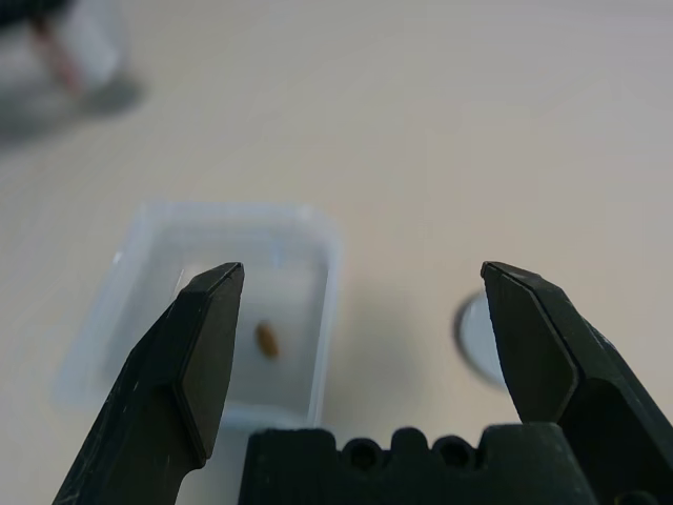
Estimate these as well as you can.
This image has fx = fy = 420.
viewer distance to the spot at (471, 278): 21.9 centimetres
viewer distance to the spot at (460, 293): 21.5 centimetres
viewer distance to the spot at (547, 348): 8.7 centimetres
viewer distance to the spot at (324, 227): 25.3 centimetres
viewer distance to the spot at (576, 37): 34.2 centimetres
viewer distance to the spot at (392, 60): 35.7 centimetres
